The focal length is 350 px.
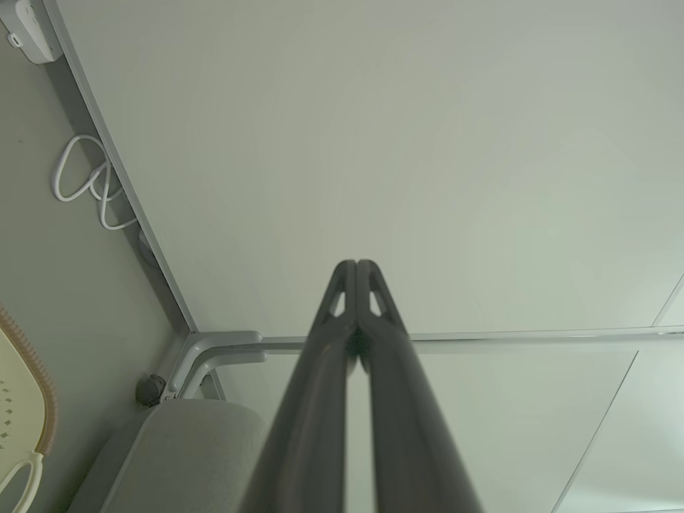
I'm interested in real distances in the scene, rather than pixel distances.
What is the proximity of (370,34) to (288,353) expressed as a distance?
78.0 cm

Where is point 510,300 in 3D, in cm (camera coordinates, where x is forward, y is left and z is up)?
(80.0, -40.0, -10.4)

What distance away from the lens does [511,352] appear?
86.5cm

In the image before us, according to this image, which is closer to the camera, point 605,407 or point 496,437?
point 605,407

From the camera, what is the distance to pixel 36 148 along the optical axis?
0.575 metres

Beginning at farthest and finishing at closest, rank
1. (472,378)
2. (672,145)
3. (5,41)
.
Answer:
(472,378)
(672,145)
(5,41)

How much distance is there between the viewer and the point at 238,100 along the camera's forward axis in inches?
22.85

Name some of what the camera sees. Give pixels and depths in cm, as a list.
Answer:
- white partition panel (445, 142): 59.7 cm

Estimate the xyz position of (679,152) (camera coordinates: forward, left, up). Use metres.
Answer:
(0.567, -0.614, 0.190)

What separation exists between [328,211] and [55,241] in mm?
475

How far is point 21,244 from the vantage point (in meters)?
0.551

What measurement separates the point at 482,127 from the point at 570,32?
18.2 centimetres

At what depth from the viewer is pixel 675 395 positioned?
89.3cm

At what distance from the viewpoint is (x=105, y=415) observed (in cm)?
71.4

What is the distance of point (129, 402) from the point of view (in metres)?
0.784

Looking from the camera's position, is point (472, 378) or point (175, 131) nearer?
point (175, 131)

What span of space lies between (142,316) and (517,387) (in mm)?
983

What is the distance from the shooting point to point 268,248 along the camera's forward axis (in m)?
0.757
